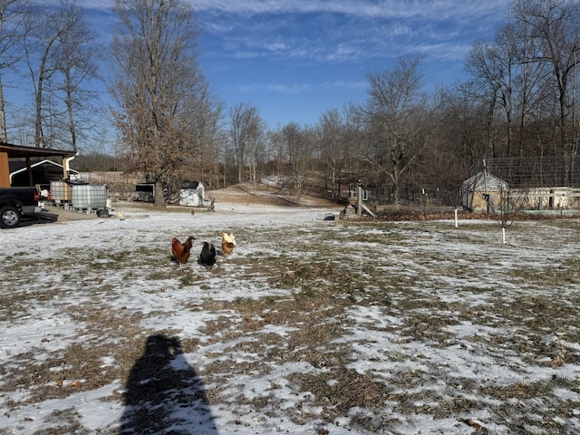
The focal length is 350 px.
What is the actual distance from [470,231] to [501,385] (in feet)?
36.9

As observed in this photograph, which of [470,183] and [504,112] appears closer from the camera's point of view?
[470,183]

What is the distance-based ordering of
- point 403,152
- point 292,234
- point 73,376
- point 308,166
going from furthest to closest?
point 308,166 > point 403,152 > point 292,234 > point 73,376

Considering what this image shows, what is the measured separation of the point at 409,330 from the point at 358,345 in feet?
2.64

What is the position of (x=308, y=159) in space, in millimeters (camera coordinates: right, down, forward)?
(2714, -8407, 51688)

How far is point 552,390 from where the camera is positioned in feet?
9.89

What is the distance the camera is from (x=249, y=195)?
53.7 metres

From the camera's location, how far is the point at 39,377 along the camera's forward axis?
11.2 ft

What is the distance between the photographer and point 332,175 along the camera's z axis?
195 feet

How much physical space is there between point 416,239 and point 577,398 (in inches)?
348

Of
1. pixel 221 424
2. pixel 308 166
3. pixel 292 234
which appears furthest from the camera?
pixel 308 166

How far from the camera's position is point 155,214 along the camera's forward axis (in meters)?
22.2

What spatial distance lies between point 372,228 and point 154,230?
29.0 ft

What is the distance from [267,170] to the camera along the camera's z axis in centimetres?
7394

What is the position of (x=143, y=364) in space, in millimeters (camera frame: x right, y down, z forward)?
(-1517, 1527, 3668)

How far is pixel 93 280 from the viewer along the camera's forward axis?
22.2ft

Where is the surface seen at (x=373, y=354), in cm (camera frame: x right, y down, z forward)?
(88, 145, 373)

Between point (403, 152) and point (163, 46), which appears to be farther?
point (403, 152)

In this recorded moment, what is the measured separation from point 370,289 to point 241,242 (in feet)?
19.4

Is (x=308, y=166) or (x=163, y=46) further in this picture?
(x=308, y=166)

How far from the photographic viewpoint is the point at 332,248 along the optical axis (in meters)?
10.2

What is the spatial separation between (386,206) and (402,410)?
1137 inches

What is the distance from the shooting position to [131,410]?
288 cm
